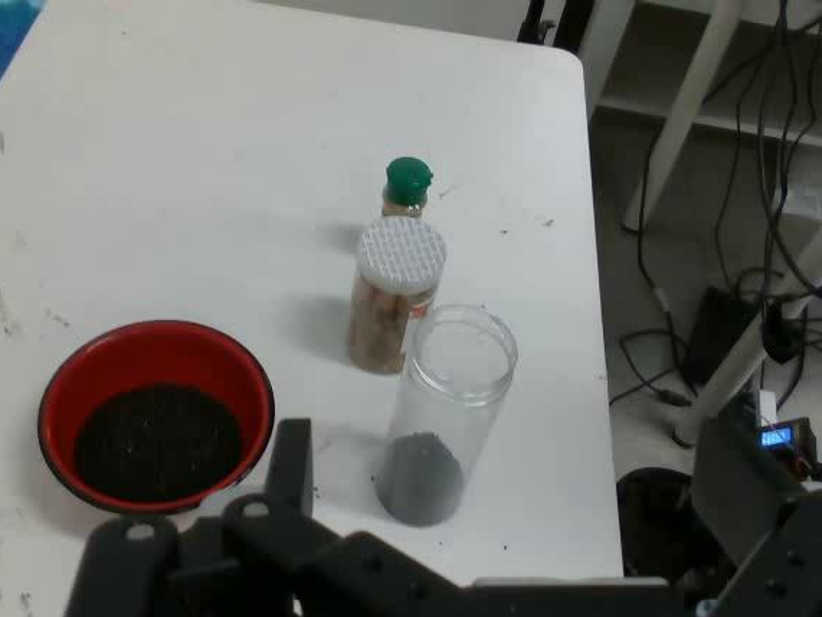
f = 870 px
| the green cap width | 0.034 meters |
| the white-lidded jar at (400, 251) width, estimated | 0.057 meters |
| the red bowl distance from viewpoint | 0.649 meters |
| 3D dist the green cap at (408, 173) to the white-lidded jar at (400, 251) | 0.102 meters |
